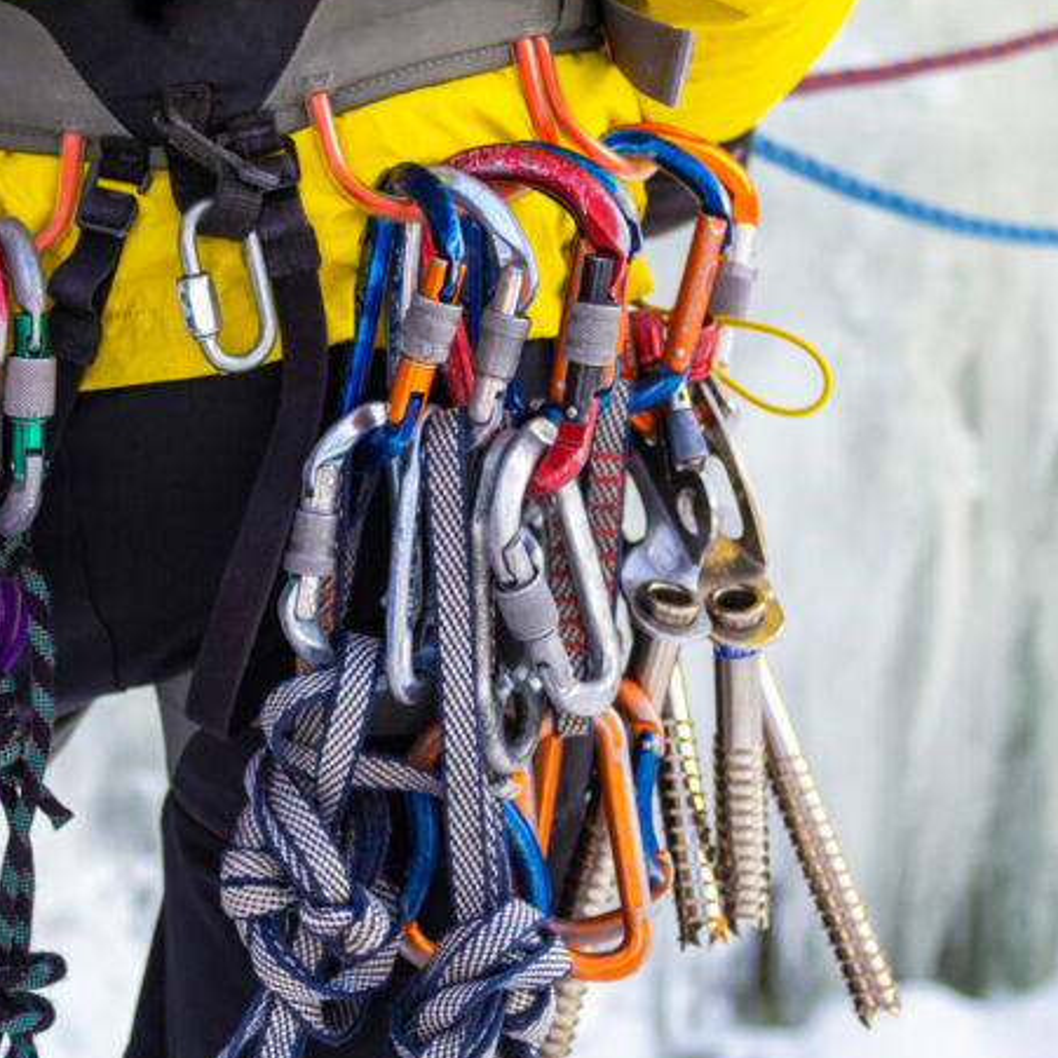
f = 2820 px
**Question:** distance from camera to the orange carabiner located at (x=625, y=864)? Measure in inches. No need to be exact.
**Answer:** 42 in.

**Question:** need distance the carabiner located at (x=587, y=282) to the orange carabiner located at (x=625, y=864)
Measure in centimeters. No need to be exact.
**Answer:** 23 cm.

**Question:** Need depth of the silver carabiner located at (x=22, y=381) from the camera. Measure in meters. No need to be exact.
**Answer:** 0.94 m.

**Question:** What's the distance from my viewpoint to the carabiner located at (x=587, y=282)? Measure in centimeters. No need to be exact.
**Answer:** 98 cm.

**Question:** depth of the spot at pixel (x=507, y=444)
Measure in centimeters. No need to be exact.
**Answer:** 98 cm.

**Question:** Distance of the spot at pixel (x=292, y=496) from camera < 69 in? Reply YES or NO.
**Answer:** YES.

